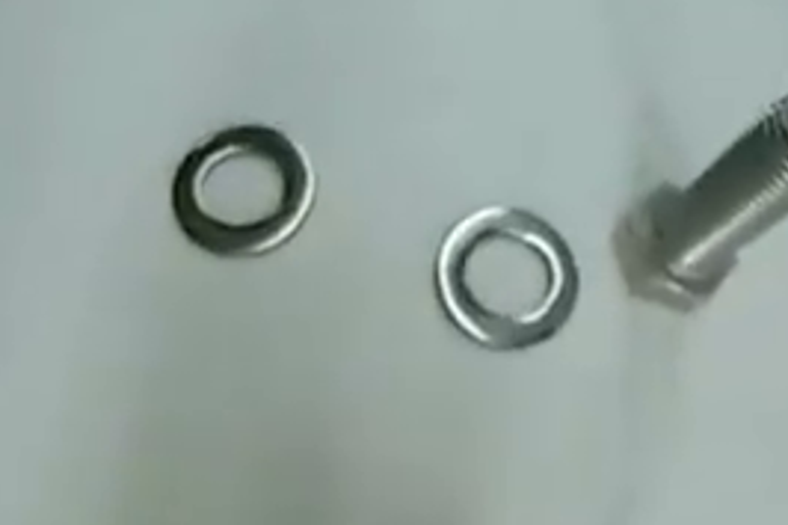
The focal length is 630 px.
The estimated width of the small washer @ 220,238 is 35 mm.
